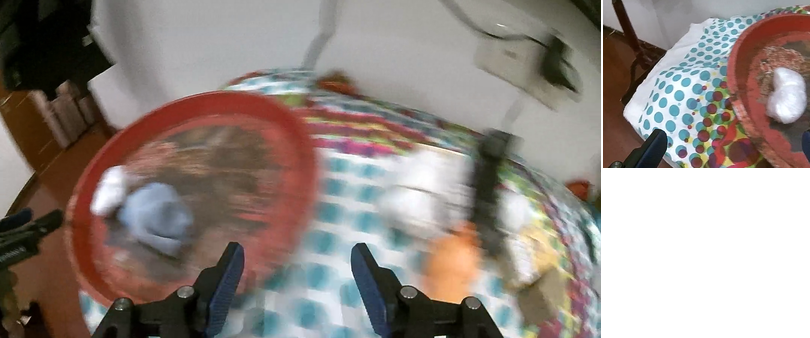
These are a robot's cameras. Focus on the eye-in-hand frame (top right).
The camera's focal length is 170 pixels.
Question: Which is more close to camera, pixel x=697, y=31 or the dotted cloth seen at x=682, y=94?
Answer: dotted cloth seen at x=682, y=94

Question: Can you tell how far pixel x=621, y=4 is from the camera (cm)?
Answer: 67.9

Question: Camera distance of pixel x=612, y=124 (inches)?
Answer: 37.0

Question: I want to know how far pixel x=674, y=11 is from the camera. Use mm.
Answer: 793

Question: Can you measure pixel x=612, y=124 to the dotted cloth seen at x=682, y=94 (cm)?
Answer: 85.6

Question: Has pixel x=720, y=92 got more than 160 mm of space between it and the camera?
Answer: Yes.

